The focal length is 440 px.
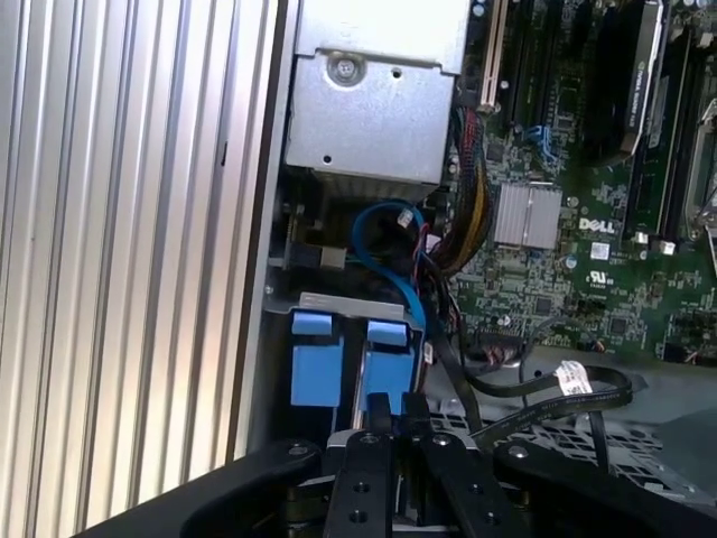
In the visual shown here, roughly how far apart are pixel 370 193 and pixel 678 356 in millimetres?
270

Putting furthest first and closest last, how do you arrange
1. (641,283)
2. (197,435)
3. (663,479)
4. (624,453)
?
(197,435) → (641,283) → (624,453) → (663,479)

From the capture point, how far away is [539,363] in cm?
33.8

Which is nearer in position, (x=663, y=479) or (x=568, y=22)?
(x=663, y=479)

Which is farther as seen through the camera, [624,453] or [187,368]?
[187,368]

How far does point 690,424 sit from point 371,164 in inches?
10.28

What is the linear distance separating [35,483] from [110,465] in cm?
6.3

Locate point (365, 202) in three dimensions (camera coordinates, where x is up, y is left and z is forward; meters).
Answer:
(0.040, -0.003, 0.247)

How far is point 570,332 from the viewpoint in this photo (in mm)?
324

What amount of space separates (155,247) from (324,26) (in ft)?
0.778

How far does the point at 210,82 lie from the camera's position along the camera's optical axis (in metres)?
0.336

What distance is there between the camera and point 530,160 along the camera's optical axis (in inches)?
12.39

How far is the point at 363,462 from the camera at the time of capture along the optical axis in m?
0.103

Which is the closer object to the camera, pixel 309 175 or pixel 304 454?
pixel 304 454

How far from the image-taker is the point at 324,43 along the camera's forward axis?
17.0cm

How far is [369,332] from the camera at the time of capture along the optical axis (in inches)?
7.24

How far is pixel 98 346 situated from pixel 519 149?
0.354 metres

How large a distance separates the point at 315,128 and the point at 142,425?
0.971 feet

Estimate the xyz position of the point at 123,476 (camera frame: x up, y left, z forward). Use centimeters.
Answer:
(-16.3, 19.0, 35.3)

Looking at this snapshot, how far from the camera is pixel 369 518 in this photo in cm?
8.0

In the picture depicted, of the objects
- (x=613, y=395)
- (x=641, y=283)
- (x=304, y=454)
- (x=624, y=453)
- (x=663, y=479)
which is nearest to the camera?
(x=304, y=454)

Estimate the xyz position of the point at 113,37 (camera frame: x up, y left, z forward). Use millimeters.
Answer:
(180, 187, 333)

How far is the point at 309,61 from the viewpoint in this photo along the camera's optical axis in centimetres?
17.2
